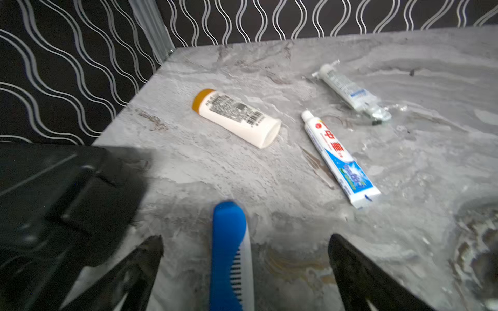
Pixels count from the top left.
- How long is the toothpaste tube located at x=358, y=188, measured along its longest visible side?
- 4.1 inches.
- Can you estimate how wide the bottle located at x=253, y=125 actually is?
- 1.4 inches.
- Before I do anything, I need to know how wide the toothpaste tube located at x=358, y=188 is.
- 0.9 inches.
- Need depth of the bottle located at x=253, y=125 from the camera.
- 7.2 inches.
